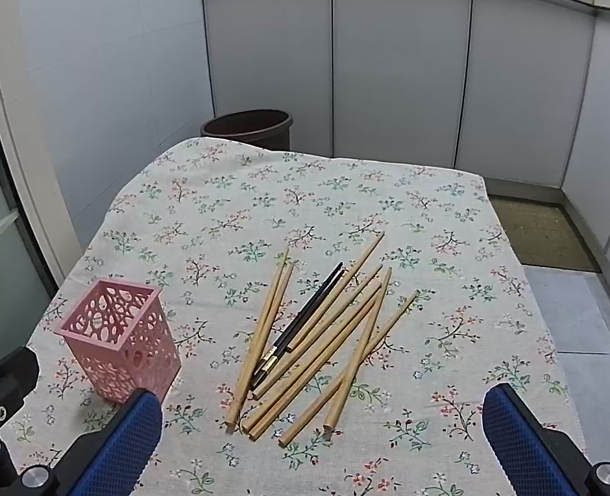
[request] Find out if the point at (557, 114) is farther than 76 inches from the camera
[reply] No.
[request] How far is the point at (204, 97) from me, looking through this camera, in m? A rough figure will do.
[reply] 1.20 meters.
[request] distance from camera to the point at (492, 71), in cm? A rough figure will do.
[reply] 102 centimeters.
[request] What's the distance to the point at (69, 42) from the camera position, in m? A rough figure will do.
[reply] 0.59 meters.
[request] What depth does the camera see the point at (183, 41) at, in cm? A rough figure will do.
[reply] 101 centimeters.
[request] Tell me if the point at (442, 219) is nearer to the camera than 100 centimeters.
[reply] Yes.
